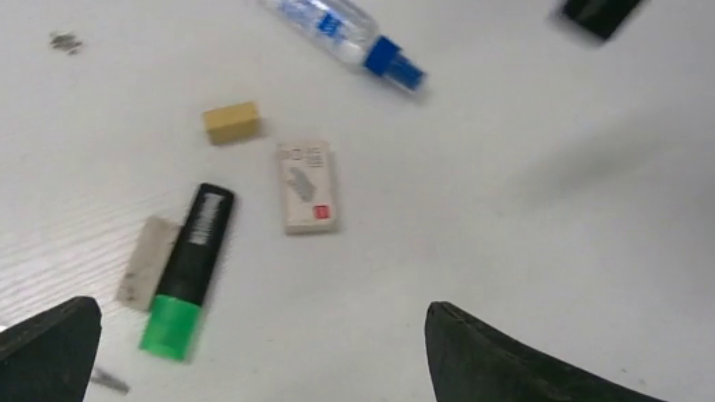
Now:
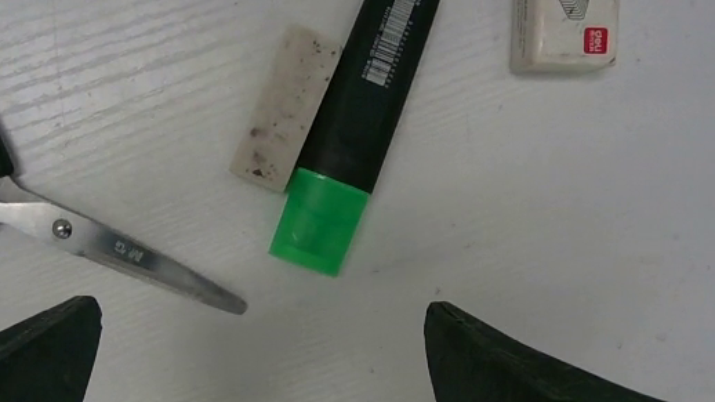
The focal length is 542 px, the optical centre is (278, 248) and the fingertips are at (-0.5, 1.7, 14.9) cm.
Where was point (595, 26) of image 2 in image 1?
[320, 205]
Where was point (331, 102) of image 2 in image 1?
[175, 256]
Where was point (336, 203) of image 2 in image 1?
[180, 314]
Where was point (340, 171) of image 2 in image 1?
[182, 295]
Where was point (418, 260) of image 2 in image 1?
[239, 352]
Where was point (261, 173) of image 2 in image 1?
[132, 299]
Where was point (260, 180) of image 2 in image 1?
[132, 304]
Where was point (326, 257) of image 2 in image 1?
[174, 348]
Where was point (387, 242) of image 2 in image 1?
[218, 341]
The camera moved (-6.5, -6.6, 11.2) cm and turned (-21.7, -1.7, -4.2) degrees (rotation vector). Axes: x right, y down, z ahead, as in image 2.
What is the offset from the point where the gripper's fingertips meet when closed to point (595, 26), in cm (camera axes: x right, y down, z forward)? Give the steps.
Match in image 1: (320, 205)
Lens distortion: small
Corrected for the turn = (320, 205) rotated by (21.7, 1.7, 4.2) degrees = (354, -15)
Parallax in x = 354 - 595 = -241 px
Pixels from centre = 354 - 278 = 76 px
Depth = (focal length × move right - pixels from centre × move ahead) / parallax = (542 × (-6.5) - 76 × 11.2) / (-241) = (-3523 - 851.2) / (-241) = -4374.2 / (-241) = 18.2 cm
Right of the camera ≈ 10.9 cm
Down from the camera ≈ -7.5 cm
From the fingertips = (right, down, depth) - fingertips = (10.9, -7.5, 18.2) - (-0.5, 1.7, 14.9) = (11.4, -9.2, 3.3) cm
Would closing now pinch that exact spot? no
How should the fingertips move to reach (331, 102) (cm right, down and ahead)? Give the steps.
Match in image 1: (175, 256)
Lens distortion: small
Corrected for the turn = (175, 256) rotated by (21.7, 1.7, 4.2) degrees = (193, 34)
Parallax in x = 193 - 331 = -138 px
Pixels from centre = 193 - 278 = -85 px
Depth = (focal length × move right - pixels from centre × move ahead) / parallax = (542 × (-6.5) - (-85) × 11.2) / (-138) = (-3523 - (-952)) / (-138) = -2571 / (-138) = 18.6 cm
Right of the camera = (x - centre x) × depth / focal length = (331 - 278) × 18.6 / 542 = 1.8 cm
Down from the camera = (y - centre y) × depth / focal length = (102 - 248) × 18.6 / 542 = -5.0 cm
From the fingertips = (right, down, depth) - fingertips = (1.8, -5.0, 18.6) - (-0.5, 1.7, 14.9) = (2.3, -6.7, 3.7) cm
Would closing now pinch that exact spot? no
